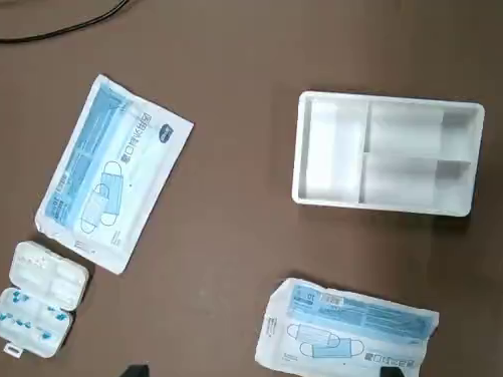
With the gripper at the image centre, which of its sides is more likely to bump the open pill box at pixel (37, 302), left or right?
Left
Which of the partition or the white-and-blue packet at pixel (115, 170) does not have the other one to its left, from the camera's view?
The white-and-blue packet
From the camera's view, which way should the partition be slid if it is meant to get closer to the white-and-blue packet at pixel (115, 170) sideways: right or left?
Left
